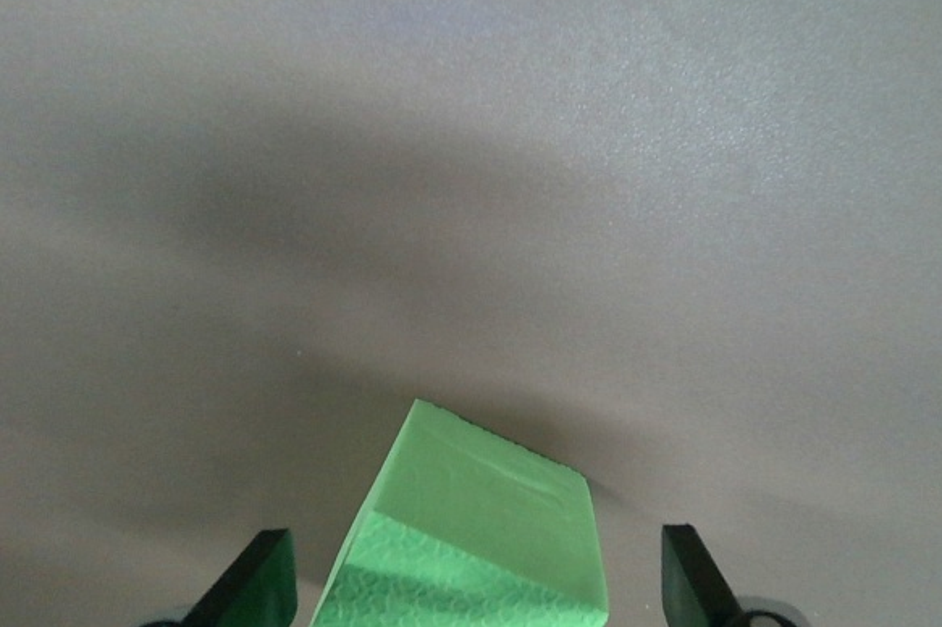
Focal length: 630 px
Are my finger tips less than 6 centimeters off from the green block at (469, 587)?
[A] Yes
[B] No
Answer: [A]
